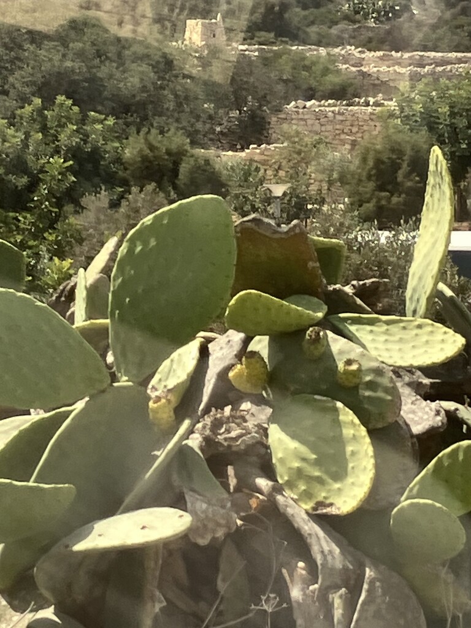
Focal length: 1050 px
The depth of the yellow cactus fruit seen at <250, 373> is 1839 millimetres.
